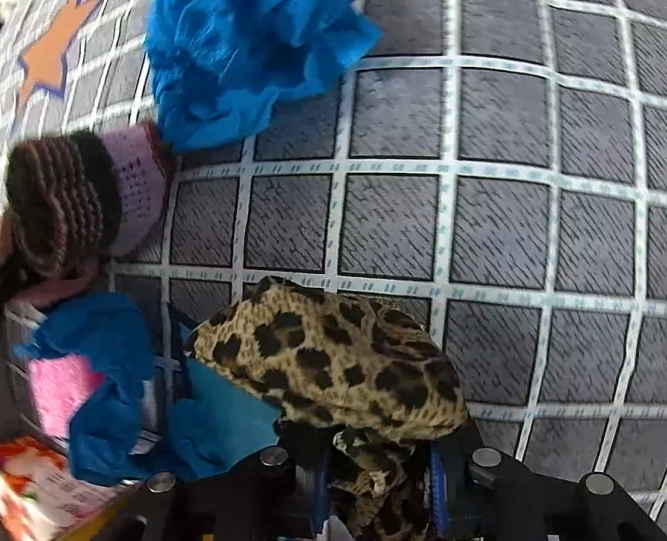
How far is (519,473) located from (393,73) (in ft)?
0.480

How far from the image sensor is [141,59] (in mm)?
177

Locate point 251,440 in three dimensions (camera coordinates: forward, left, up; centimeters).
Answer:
(15.2, 3.9, -7.5)

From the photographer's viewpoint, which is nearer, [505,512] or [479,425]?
[505,512]

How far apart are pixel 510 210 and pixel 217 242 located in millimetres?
123

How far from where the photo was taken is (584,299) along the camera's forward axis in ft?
0.386

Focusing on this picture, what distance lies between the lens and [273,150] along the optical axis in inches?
6.00

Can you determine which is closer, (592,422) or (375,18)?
(592,422)

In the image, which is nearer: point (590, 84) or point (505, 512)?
point (505, 512)

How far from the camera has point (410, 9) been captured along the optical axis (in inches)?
5.27

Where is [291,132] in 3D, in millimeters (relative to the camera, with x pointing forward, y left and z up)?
(150, 19, 59)

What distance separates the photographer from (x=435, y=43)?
13.1 centimetres

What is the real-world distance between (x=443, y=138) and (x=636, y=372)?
0.125 m

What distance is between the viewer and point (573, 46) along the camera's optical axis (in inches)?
4.49

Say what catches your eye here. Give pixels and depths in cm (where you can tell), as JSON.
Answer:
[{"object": "white grid", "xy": [588, 210], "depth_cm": 11.6}, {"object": "hat", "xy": [70, 198]}, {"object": "leopard-print cloth", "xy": [341, 361]}]

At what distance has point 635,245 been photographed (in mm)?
110

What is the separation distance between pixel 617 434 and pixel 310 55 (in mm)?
196

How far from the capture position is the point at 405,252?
0.138m
